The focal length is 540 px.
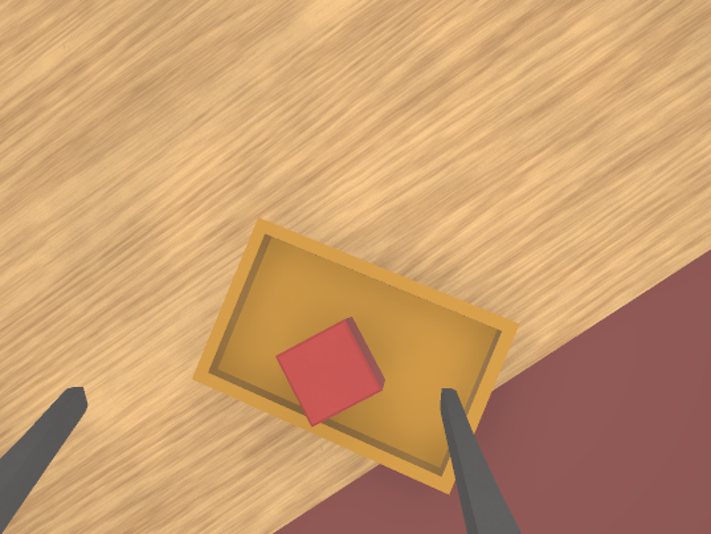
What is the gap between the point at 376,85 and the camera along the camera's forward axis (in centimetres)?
28.7

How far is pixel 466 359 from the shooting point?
271 millimetres

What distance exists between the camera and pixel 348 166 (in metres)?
0.286

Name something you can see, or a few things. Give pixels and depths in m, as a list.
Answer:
- cube [331, 371]: 0.241 m
- tray [392, 330]: 0.275 m

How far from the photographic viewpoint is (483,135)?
28.0 cm

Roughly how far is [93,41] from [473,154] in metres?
0.220

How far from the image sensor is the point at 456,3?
0.937ft

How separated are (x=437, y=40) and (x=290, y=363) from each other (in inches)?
7.20

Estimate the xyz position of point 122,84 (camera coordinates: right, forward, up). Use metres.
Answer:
(-0.129, 0.301, 0.101)

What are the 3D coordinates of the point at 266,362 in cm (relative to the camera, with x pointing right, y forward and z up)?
(-4.6, 28.1, -5.0)

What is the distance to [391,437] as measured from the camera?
272mm

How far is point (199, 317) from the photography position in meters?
0.289

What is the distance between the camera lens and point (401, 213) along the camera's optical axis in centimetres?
28.2

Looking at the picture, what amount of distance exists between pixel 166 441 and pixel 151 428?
0.035ft
